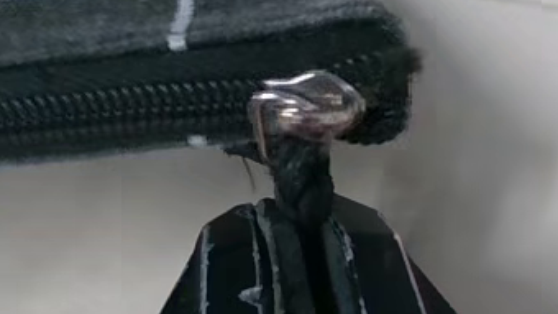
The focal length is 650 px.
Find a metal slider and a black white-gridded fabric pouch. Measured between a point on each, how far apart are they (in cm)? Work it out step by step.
Metal slider: at (315, 107), depth ≈ 7.8 cm
Black white-gridded fabric pouch: at (133, 33), depth ≈ 9.2 cm
Offset across the image ≈ 2.6 cm
Depth offset = 9.2 − 7.8 = 1.4 cm
Straight-line distance = √(offset across the image² + depth offset²) = √(2.6² + 1.4²) = 3.0 cm
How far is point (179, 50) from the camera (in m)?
0.086
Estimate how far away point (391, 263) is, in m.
0.071
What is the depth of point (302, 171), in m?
0.079
